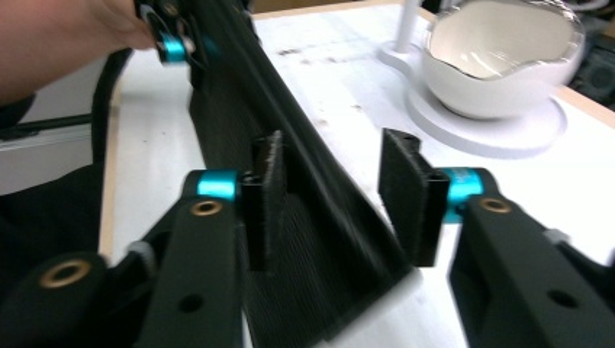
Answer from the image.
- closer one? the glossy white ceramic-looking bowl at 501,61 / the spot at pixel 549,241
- the spot at pixel 549,241
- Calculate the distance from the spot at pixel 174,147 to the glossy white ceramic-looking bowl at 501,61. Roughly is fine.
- 36 centimeters
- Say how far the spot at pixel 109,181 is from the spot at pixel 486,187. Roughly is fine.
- 30 centimeters
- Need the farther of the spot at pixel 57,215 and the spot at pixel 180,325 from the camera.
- the spot at pixel 57,215
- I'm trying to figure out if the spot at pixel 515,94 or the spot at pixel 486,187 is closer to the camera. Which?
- the spot at pixel 486,187
